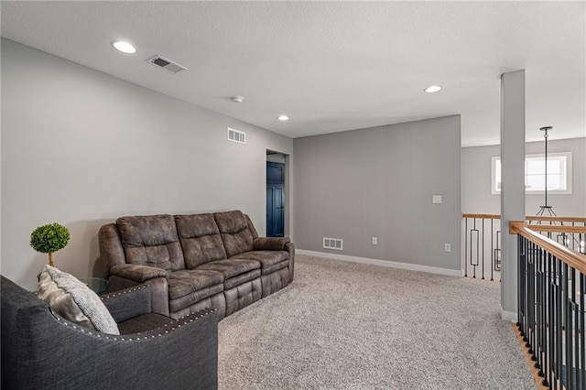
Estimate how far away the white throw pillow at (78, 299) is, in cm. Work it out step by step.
Endpoints: (38, 277), (119, 329)
Physical size ≈ 41.1 cm
Size in the image = √((119 - 38)² + (329 - 277)²) = 96 px
Focal length ≈ 280 px
Depth = focal length × physical size / size in the image = 280 × 41.1 / 96 = 119.9 cm
